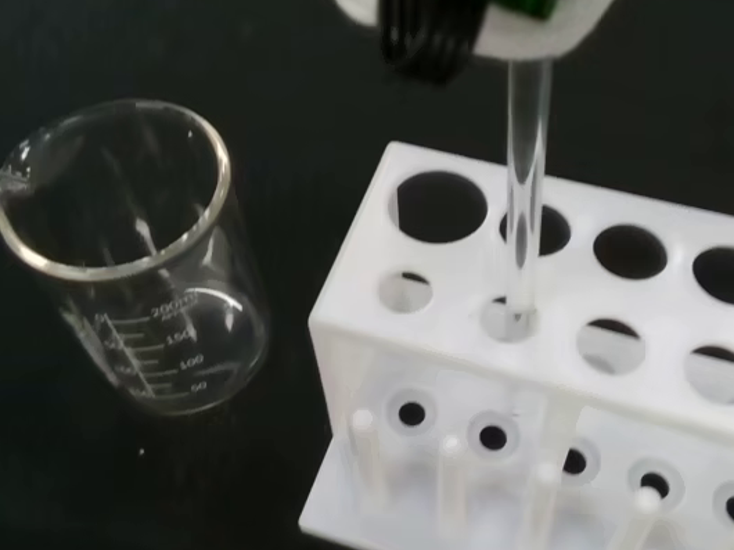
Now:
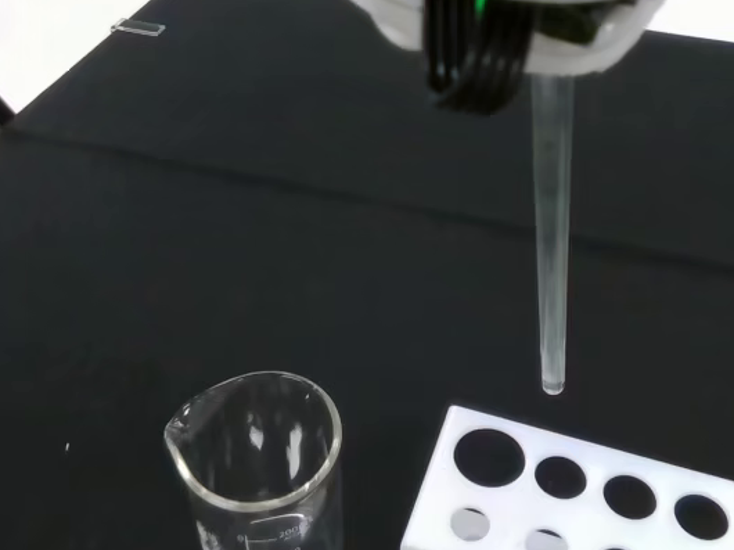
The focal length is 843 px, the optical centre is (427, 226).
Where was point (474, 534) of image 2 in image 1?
[410, 304]
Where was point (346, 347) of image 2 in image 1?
[288, 96]
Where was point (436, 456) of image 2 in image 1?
[366, 207]
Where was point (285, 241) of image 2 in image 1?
out of view
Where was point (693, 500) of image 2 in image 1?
[719, 254]
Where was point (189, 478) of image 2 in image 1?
[12, 240]
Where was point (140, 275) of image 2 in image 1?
[33, 17]
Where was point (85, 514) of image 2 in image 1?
out of view
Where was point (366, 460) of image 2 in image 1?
[308, 229]
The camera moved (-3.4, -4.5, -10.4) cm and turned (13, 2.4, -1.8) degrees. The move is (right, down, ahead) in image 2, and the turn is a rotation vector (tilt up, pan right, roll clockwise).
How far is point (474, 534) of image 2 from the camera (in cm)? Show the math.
Match in image 1: (410, 304)
Lens distortion: small
Corrected for the turn = (410, 304) rotated by (-13, -2.4, 1.8) degrees = (367, 504)
Disparity in x = 367 - 474 = -107 px
Pixels from centre = 367 - 427 = -60 px
Depth = (focal length × move right - pixels from centre × move ahead) / disparity = (843 × (-3.4) - (-60) × (-10.4)) / (-107) = (-2866.2 - 624) / (-107) = -3490.2 / (-107) = 32.6 cm
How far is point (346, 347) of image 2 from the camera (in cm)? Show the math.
Match in image 1: (288, 96)
Lens distortion: small
Corrected for the turn = (288, 96) rotated by (-13, -2.4, 1.8) degrees = (254, 283)
Disparity in x = 254 - 346 = -92 px
Pixels from centre = 254 - 427 = -173 px
Depth = (focal length × move right - pixels from centre × move ahead) / disparity = (843 × (-3.4) - (-173) × (-10.4)) / (-92) = (-2866.2 - 1799.2) / (-92) = -4665.4 / (-92) = 50.7 cm
